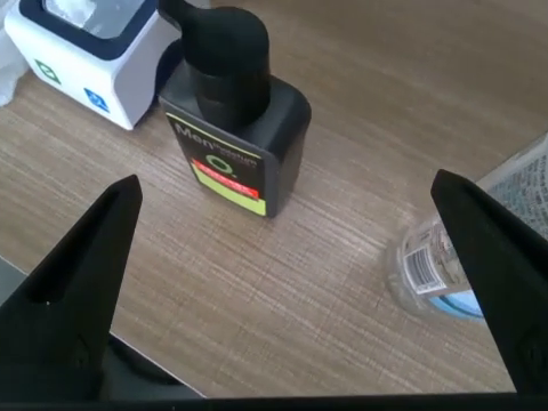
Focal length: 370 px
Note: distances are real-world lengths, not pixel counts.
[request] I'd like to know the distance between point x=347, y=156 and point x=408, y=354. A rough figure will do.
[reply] I get 5 in.
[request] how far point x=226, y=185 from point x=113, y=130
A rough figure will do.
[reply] About 4 in, straight-line.
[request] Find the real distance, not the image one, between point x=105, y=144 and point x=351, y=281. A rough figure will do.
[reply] It's about 8 in.
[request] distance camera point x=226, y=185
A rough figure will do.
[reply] 9 in.
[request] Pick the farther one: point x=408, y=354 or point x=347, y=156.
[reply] That would be point x=347, y=156.
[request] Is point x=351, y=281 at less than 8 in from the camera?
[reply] nope
